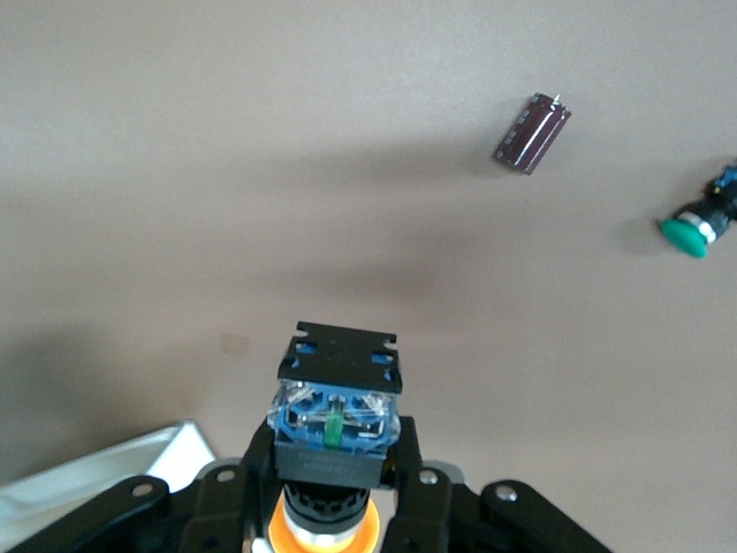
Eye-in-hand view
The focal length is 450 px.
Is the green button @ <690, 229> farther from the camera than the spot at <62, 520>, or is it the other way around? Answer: green button @ <690, 229>
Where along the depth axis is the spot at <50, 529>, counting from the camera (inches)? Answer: 3.8
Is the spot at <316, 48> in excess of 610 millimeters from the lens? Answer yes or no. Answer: No
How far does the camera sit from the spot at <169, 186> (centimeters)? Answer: 38.0
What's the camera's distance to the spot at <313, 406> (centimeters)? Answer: 12.8
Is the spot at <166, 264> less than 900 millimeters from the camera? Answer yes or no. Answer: Yes
